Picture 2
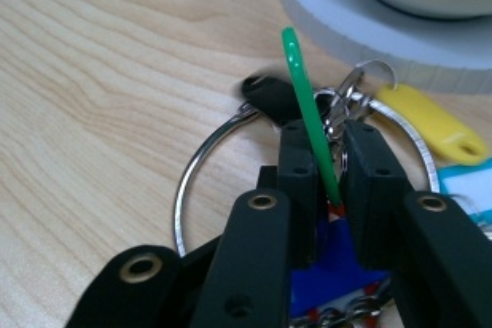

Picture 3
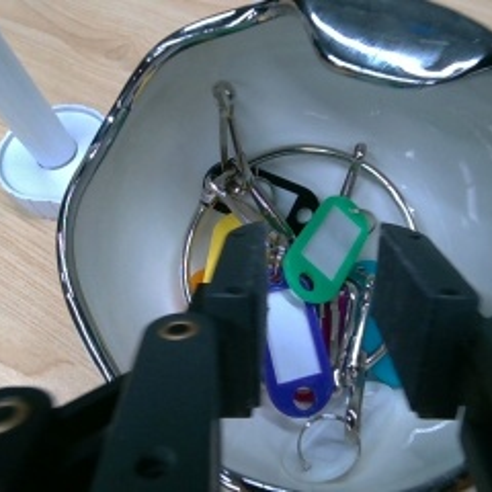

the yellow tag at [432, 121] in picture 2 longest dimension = 0.047 m
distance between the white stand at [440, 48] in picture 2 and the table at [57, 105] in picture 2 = 0.162 m
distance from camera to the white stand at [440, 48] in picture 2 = 0.142 m
